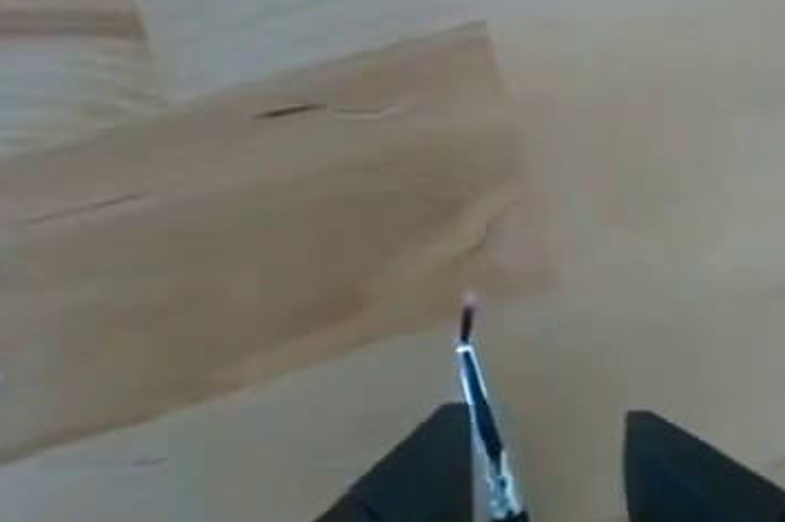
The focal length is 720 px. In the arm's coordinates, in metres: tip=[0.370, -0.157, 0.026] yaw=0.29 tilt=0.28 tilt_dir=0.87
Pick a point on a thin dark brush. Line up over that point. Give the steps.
Thin dark brush: pixel (492, 461)
Spot straight below the gripper: (536, 414)
Error right in the image ≈ -0.008 m
Error up in the image ≈ -0.008 m
Image right, in the arm's axes = (cos(yaw), sin(yaw)) = (cos(0.29), sin(0.29)) = (0.958, 0.286)
Image up, in the arm's axes = (-sin(yaw), cos(yaw)) = (-0.286, 0.958)
Move = error right * image right + error up * image up = -0.008 * (0.958, 0.286) + (-0.008) * (-0.286, 0.958) = (-0.005, -0.010) m
New position = tip + move = (0.370, -0.157) + (-0.005, -0.010) = (0.365, -0.167) m
Distance to move = sqrt((-0.005)^2 + (-0.010)^2) = 0.011 m
Lined up before moving (within 0.02 m)? 0.011 < 0.02, so yes
